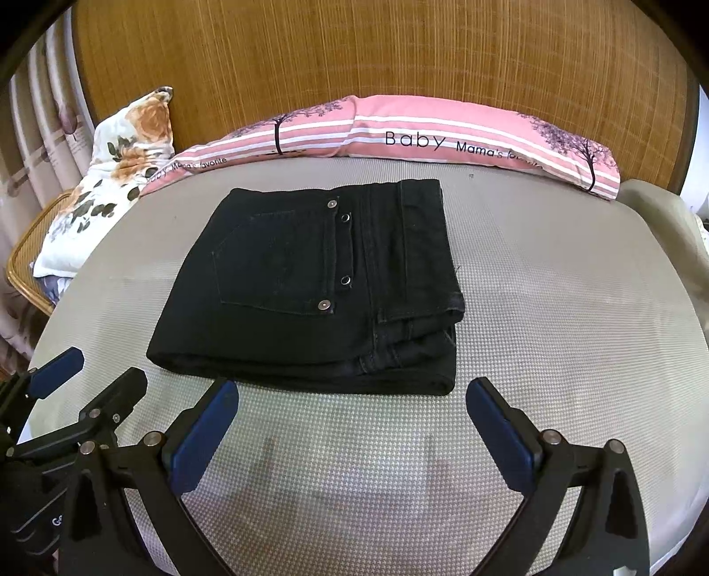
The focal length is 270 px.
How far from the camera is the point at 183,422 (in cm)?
7.3

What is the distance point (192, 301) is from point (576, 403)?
0.339m

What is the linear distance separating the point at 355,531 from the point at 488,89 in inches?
27.20

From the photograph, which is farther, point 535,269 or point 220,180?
point 220,180

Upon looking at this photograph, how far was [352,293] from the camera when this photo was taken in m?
0.201

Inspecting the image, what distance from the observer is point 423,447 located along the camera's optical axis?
0.159 m

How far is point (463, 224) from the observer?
292mm

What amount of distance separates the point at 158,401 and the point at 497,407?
0.254 meters

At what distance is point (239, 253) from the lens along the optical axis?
0.241m

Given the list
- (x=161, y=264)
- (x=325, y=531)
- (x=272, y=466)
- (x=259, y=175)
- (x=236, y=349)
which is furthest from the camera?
(x=259, y=175)

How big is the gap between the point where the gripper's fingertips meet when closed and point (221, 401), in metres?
0.063

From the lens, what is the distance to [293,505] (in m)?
0.141

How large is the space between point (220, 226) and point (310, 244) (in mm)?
112

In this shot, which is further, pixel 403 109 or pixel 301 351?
pixel 403 109

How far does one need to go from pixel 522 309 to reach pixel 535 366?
0.185 ft

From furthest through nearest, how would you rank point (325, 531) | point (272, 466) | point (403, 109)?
point (403, 109) > point (272, 466) > point (325, 531)

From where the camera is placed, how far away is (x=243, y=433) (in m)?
0.173

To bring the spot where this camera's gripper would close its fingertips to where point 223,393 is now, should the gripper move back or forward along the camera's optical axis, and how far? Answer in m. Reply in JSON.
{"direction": "back", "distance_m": 0.033}

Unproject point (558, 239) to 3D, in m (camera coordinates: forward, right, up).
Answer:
(0.270, 0.261, 0.078)

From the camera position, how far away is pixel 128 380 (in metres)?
0.105

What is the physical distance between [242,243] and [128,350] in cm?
18.1

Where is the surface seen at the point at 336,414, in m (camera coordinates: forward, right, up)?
(0.179, -0.011, -0.079)

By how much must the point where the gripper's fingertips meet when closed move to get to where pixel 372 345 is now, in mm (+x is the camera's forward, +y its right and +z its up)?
(42, 11, 8)

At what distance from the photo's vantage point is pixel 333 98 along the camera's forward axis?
0.482 metres

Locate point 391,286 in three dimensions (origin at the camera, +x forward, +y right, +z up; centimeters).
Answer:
(19.1, 2.8, 1.1)

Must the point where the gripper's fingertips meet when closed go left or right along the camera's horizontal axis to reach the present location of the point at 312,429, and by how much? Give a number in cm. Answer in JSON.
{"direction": "left", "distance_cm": 2.9}
